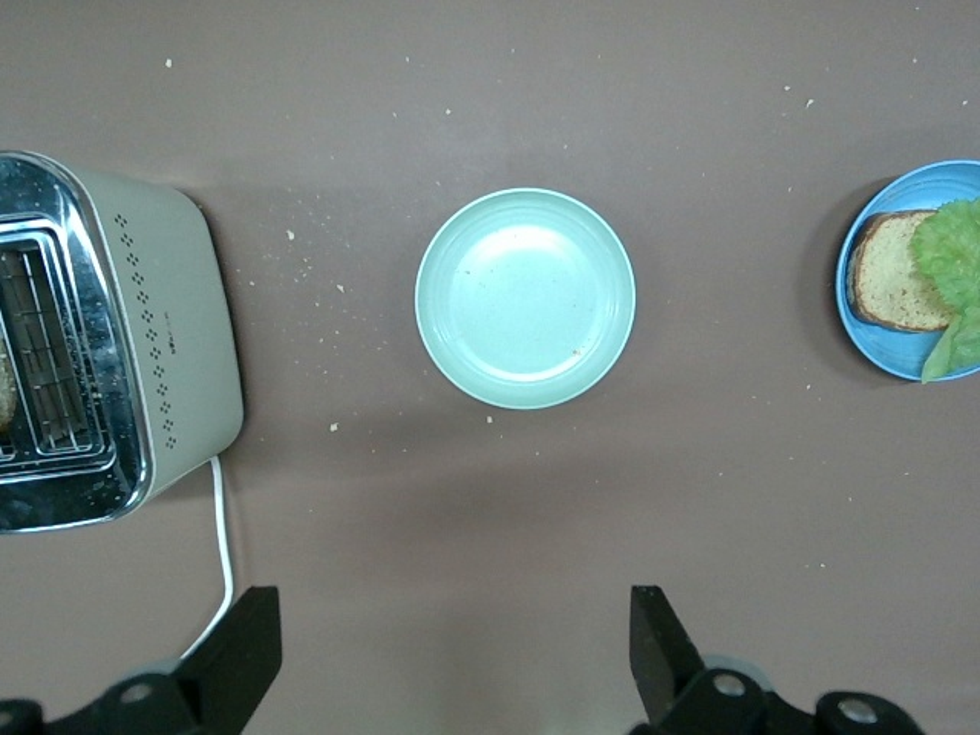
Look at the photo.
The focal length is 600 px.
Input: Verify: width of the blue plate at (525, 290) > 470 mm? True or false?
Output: false
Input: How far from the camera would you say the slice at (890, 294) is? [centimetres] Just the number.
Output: 53.7
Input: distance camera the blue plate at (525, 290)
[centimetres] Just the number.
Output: 55.0
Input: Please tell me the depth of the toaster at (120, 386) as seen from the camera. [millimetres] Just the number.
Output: 386
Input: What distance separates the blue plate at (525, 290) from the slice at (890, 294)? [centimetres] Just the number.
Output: 33.3
